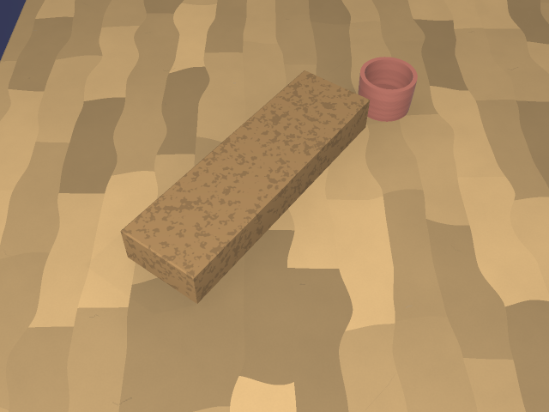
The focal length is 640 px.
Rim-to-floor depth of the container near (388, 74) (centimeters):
2cm
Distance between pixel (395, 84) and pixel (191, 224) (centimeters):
20cm
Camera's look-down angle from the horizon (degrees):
49 deg
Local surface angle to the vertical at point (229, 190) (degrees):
90 deg
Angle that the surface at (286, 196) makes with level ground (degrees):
90 deg
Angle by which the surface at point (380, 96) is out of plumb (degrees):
1 deg
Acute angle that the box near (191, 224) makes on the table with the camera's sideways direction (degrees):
54 deg
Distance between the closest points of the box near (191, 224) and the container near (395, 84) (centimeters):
1cm
